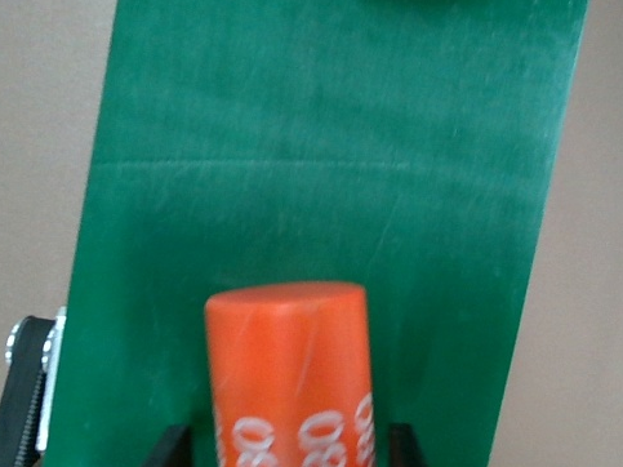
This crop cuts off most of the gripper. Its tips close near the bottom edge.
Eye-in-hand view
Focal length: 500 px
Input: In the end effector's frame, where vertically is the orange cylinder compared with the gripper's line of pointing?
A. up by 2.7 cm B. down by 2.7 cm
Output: A
